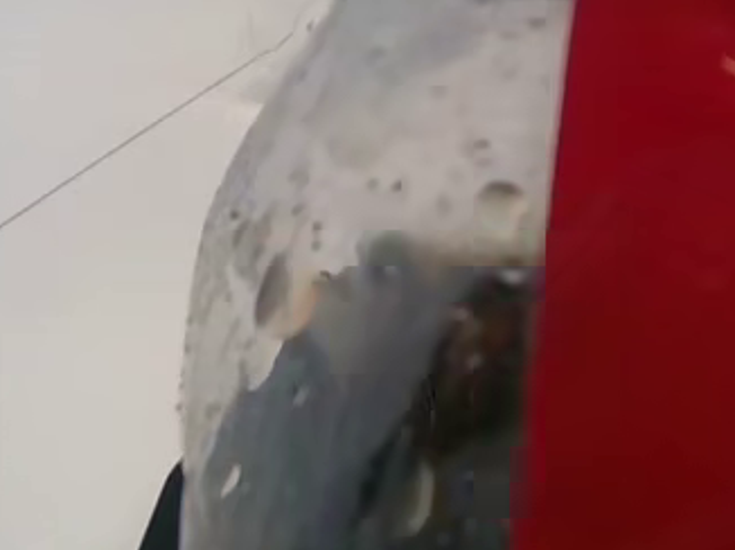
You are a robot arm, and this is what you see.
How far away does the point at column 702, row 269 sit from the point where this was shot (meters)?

~0.076 meters.

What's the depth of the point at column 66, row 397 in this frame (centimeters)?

~27.6 centimeters.

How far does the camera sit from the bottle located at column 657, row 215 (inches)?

~3.2 inches.

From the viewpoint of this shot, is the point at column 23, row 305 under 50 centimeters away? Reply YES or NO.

YES.

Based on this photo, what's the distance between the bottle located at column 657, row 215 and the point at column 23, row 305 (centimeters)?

~26.8 centimeters.

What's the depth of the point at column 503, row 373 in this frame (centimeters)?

~7.2 centimeters.

